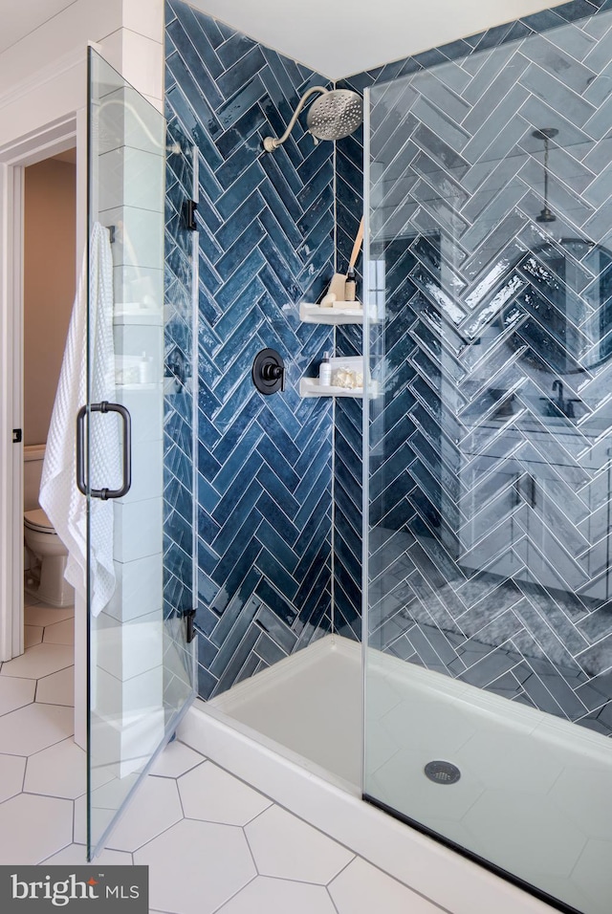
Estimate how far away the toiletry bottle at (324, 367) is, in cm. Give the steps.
Endpoints: (326, 352), (324, 387)
Actual size ≈ 15.5 cm
Size in the image = √((326 − 324)² + (387 − 352)²) = 35 px
Focal length ≈ 650 px
Depth = focal length × actual size ÷ size in the image = 650 × 15.5 ÷ 35 = 287.9 cm
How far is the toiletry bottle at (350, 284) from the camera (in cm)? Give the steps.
Endpoints: (350, 267), (350, 301)
Actual size ≈ 15.4 cm
Size in the image = 301 − 267 = 34 px
Depth = focal length × actual size ÷ size in the image = 650 × 15.4 ÷ 34 = 294.4 cm
